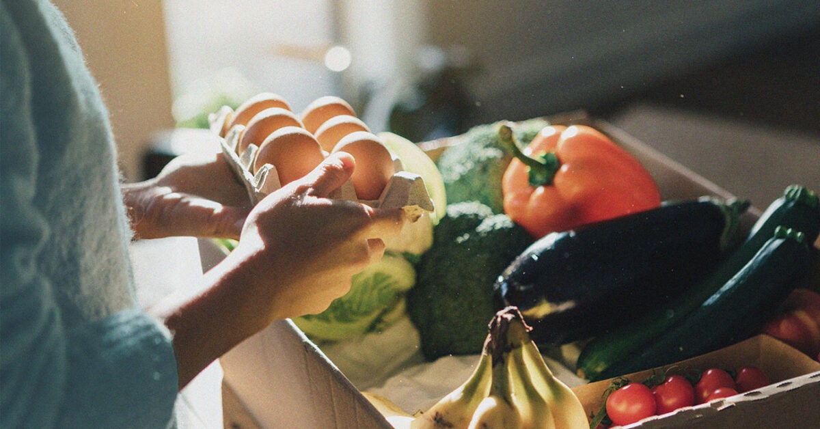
Prompt: Along whichever side is longest, how long is the red bell pepper located at 572,180?
Response: About 12.3 centimetres.

Prompt: I'd like to know the width of the red bell pepper located at 572,180.
Response: About 8.3 centimetres.

Prompt: How far does the red bell pepper located at 572,180 lie from the point of view of this shot?
Response: About 87.7 centimetres.

Prompt: What is the depth value of the green cabbage located at 363,302?
Response: About 84.7 centimetres.

Prompt: Could a parallel gripper set to 2 centimetres close around the brown egg located at 290,154?
Response: No.

Prompt: Work out how far the cardboard egg tray located at 270,181 is from the camera's viewpoint.
Response: About 69.9 centimetres.

